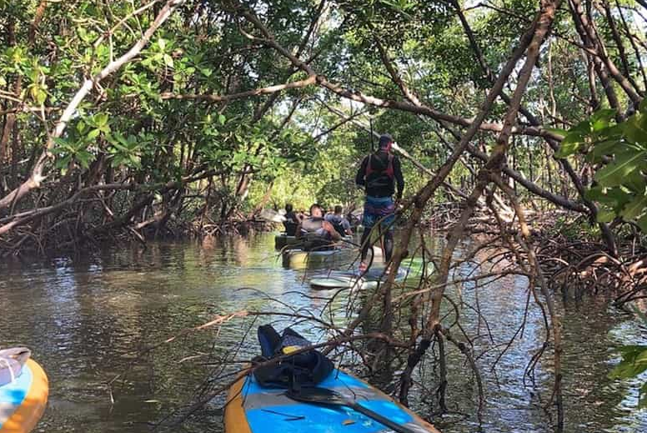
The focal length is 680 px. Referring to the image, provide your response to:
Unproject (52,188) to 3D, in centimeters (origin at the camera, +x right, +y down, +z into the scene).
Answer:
(-582, -59, 1466)

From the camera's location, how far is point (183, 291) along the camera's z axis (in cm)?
912

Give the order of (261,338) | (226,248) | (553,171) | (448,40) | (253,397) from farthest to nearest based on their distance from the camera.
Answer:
1. (553,171)
2. (226,248)
3. (448,40)
4. (261,338)
5. (253,397)

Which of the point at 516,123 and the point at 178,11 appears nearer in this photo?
the point at 516,123

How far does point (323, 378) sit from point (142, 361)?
2.17m

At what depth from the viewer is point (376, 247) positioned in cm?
1111

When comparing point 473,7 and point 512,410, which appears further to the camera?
point 473,7

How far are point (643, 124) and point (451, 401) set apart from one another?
3.16m

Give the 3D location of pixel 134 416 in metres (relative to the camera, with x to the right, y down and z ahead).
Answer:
(-1.16, 1.23, 4.19)

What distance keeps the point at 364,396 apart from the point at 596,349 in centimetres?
301

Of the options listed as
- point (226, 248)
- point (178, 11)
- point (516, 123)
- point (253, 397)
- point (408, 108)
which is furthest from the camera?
point (226, 248)

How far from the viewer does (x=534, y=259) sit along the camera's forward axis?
11.7 ft

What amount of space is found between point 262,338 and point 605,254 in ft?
16.0

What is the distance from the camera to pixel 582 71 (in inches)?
675

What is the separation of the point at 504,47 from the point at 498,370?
5.35 meters

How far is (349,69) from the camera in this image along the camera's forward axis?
51.2ft

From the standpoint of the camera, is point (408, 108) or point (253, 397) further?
point (408, 108)

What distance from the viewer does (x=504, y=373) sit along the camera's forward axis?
5.11m

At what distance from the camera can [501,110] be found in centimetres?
923

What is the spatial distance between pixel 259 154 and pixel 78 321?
3.10m

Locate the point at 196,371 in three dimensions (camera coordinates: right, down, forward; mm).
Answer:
(-966, 1178, 5186)

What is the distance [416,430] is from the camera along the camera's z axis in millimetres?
3103

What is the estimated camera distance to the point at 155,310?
7.67 meters
